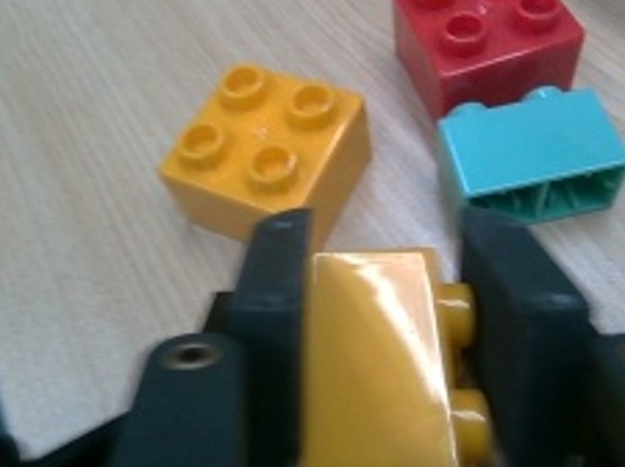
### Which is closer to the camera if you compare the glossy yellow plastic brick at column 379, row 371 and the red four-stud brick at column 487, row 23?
the glossy yellow plastic brick

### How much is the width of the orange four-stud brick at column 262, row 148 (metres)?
about 0.034 m

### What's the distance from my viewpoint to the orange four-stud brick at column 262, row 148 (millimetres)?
about 114 mm

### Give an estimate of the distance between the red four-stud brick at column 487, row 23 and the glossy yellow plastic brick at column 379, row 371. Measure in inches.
about 3.3 in

